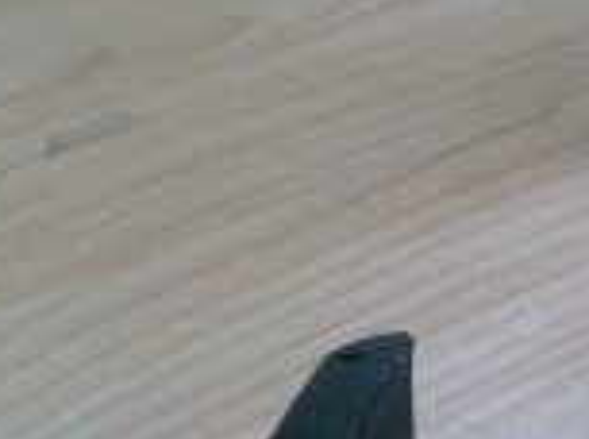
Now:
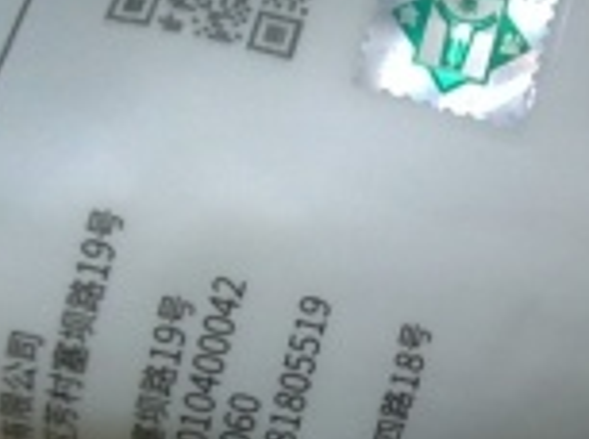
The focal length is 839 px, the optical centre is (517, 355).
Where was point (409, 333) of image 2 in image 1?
out of view
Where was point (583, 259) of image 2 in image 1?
out of view
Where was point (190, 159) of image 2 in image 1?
out of view
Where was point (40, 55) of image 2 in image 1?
out of view
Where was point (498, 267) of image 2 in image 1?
out of view
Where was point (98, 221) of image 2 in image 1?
out of view
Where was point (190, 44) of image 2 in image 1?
out of view
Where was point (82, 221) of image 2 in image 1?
out of view
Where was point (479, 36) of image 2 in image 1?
out of view
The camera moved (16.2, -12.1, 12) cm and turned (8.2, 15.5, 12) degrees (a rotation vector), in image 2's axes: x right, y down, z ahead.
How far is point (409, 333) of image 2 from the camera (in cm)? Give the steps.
Match in image 1: out of view, so can't triangulate
Depth ≈ 5.9 cm
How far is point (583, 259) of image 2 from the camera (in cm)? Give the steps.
Match in image 1: out of view, so can't triangulate
Depth ≈ 6.0 cm
